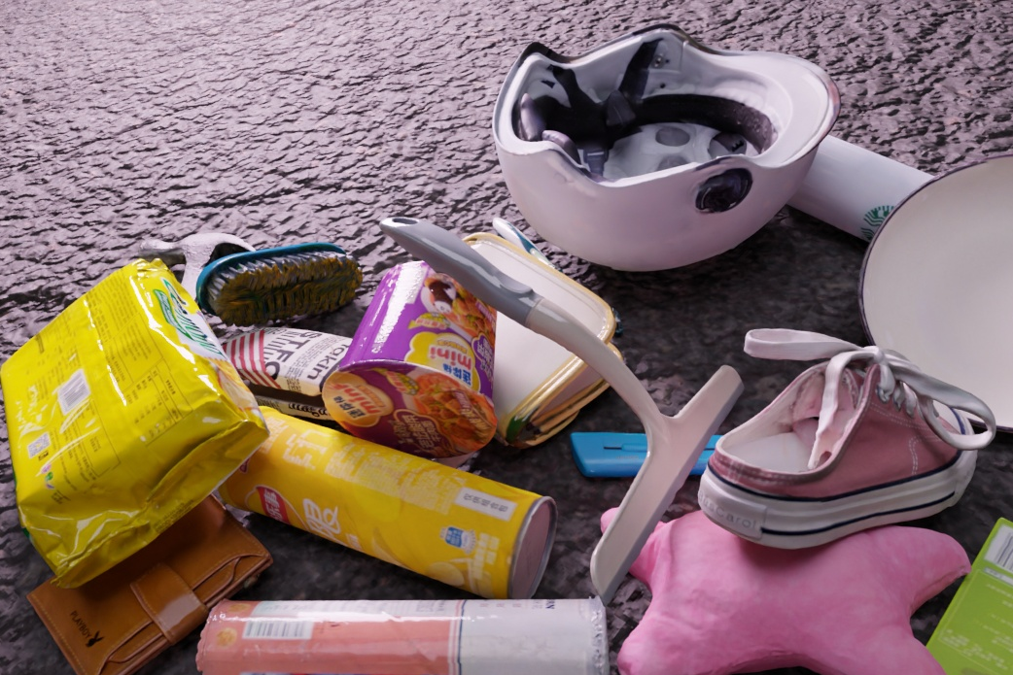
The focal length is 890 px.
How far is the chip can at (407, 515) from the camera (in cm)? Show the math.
Edges: (244, 463), (548, 560)
True span across the line of sight ≈ 20.3 cm
Apparent span = √((548 − 244)² + (560 − 463)²) = 319 px
Distance from the camera = focal length × true span ÷ apparent span = 890 × 20.3 ÷ 319 = 56.6 cm
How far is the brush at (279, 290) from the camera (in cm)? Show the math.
Edges: (196, 296), (362, 272)
True span across the line of sight ≈ 14.0 cm
Apparent span = √((362 − 196)² + (296 − 272)²) = 168 px
Distance from the camera = focal length × true span ÷ apparent span = 890 × 14.0 ÷ 168 = 74.2 cm
